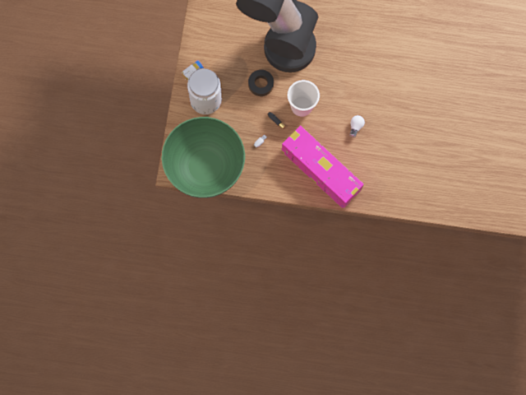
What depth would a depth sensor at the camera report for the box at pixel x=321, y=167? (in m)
around 2.26 m
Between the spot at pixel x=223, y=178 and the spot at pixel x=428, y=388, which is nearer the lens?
the spot at pixel x=223, y=178
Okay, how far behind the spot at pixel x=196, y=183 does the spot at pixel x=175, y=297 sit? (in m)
around 0.57 m
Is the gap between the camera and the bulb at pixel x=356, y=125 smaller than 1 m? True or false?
false
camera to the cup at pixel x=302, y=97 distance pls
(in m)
around 2.36 m
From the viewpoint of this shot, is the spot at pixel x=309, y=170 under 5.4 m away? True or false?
true
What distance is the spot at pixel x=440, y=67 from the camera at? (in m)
around 2.39 m
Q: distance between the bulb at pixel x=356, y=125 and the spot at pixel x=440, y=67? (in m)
around 0.27 m
